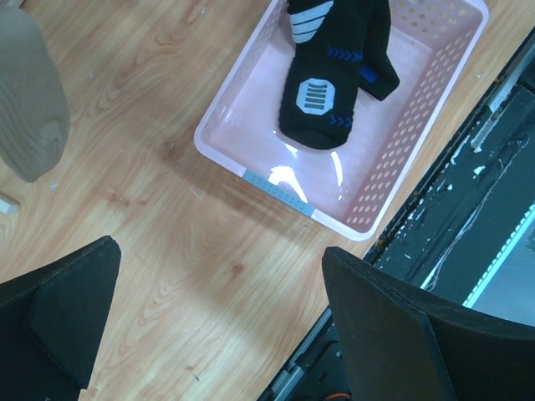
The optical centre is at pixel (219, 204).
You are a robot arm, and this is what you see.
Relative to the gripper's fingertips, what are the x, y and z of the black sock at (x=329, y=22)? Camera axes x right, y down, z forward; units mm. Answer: [125, -224, 256]
